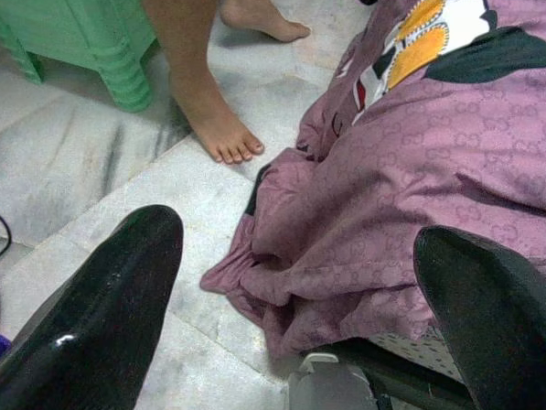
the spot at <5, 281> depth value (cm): 66.7
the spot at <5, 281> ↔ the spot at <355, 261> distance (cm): 67.6
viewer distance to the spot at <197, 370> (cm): 59.0
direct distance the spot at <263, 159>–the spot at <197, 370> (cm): 41.9
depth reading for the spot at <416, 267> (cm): 10.2
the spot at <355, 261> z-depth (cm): 28.2
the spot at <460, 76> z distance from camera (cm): 29.7
